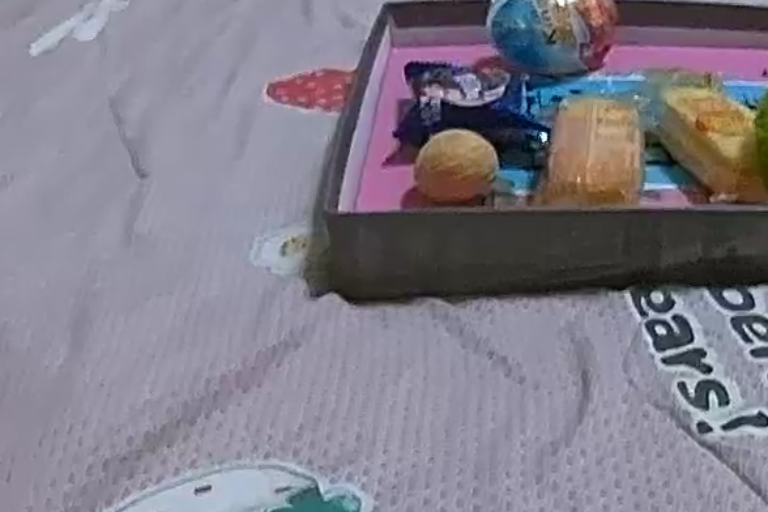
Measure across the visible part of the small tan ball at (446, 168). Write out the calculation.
Real size ≈ 3.4 cm
Endpoints: (413, 168), (498, 168)
Apparent size = 498 − 413 = 85 px
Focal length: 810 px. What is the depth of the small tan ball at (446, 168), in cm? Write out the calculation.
Distance = focal length × real size ÷ apparent size = 810 × 3.4 ÷ 85 = 32.4 cm
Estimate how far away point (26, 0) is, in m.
0.555
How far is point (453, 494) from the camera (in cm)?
21.9
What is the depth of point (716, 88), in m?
0.367
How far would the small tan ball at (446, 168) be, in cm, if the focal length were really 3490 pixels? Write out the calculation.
Distance = focal length × real size ÷ apparent size = 3490 × 3.4 ÷ 85 = 139.6 cm
